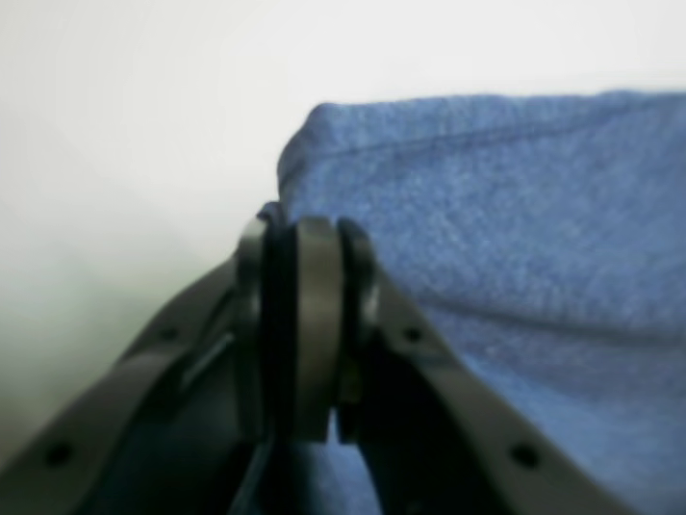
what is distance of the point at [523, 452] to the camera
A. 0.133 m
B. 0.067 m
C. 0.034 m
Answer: B
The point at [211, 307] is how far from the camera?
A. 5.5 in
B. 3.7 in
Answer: B
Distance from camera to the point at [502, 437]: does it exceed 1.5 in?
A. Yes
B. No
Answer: A
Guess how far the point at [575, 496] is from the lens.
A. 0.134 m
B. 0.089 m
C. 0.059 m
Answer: C
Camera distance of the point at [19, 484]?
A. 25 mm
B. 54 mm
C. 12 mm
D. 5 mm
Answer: B
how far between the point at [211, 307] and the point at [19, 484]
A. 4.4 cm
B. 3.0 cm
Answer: A
